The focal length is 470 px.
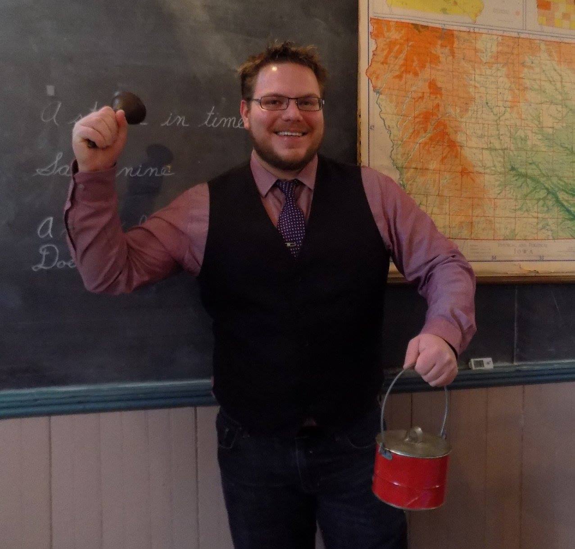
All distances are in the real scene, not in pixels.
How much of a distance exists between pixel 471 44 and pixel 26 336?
58.1 inches

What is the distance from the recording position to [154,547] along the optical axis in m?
1.29

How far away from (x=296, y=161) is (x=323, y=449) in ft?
2.16

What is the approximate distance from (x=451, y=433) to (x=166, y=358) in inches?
34.8

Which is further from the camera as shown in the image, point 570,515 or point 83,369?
point 570,515

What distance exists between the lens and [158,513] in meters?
1.29

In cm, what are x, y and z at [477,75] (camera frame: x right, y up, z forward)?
(56, 58, 138)

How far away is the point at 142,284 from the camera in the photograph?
3.40ft

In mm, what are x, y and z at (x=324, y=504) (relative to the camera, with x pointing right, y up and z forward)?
(90, -553, 1126)

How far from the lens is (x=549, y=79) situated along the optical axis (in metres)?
1.43

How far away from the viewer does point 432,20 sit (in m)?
1.34

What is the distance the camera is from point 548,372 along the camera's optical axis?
58.0 inches

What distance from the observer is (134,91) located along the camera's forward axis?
1216 millimetres

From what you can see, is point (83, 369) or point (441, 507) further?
point (441, 507)

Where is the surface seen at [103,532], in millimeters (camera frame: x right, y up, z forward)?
(-497, -695, 1266)

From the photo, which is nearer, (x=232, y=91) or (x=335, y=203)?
(x=335, y=203)

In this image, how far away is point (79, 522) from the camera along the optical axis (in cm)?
125

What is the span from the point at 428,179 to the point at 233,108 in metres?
0.59

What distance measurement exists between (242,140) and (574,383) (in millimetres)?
1295

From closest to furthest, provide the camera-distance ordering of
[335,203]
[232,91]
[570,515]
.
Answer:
1. [335,203]
2. [232,91]
3. [570,515]

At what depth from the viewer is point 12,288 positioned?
3.93ft

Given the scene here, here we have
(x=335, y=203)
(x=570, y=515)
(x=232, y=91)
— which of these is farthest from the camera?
(x=570, y=515)

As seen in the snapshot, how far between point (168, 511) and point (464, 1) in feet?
5.50
